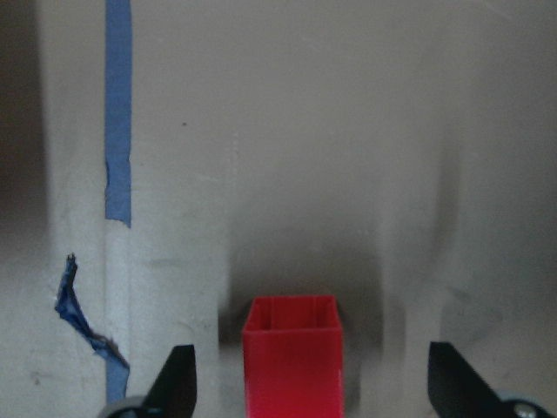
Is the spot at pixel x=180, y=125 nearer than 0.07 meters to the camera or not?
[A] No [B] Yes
[A]
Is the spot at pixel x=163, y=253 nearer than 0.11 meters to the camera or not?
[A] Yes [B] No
[B]
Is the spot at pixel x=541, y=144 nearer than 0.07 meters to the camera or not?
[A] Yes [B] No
[B]
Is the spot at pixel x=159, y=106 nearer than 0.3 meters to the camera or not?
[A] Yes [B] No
[A]
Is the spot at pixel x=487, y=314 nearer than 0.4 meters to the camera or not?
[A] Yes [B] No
[A]
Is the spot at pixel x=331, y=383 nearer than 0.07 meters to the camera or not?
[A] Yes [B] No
[B]
